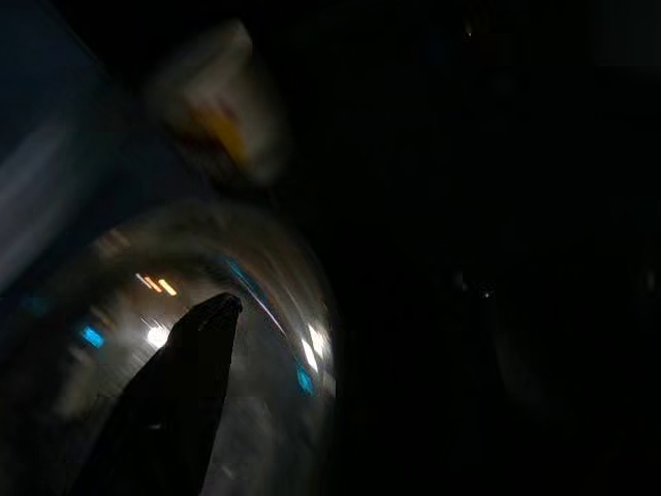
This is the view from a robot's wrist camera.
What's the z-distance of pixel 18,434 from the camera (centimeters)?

around 17.1 cm

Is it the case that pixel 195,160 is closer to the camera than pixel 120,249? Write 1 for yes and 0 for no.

0

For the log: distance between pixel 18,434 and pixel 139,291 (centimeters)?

around 7.3 cm

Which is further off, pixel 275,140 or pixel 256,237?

pixel 275,140

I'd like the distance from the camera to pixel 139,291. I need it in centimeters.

around 18.2 cm

